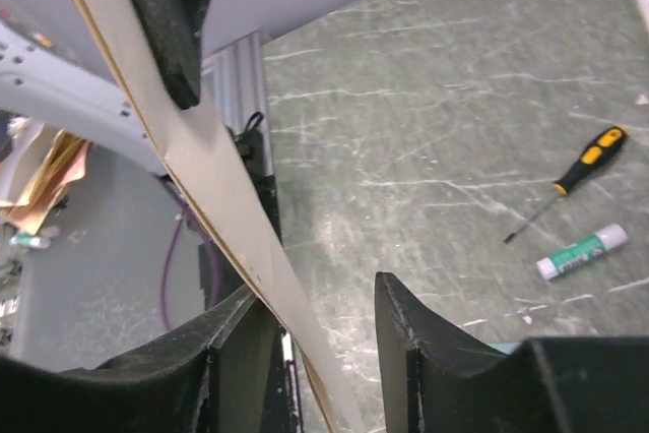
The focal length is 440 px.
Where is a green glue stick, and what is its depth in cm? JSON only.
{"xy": [611, 236], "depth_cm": 40.8}
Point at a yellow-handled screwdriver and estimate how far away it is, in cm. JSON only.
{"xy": [602, 149], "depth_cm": 43.1}
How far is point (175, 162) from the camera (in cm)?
10.6
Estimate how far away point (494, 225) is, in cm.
47.2
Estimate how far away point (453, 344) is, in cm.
8.3
